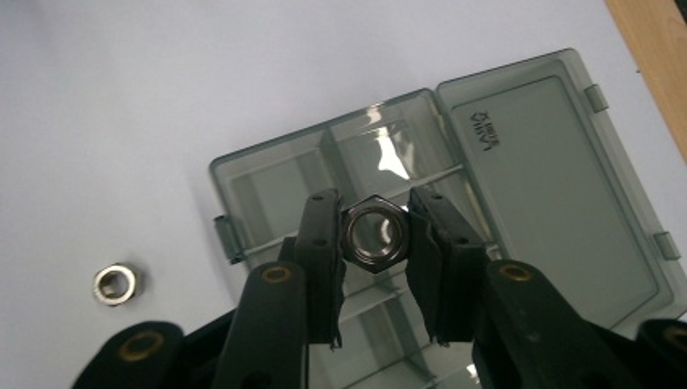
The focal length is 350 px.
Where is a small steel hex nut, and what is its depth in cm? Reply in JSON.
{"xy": [375, 239], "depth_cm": 11.6}
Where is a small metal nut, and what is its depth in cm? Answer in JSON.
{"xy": [117, 279], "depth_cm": 19.6}
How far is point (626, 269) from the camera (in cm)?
24.8
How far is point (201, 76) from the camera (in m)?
0.223
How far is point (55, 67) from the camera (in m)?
0.208
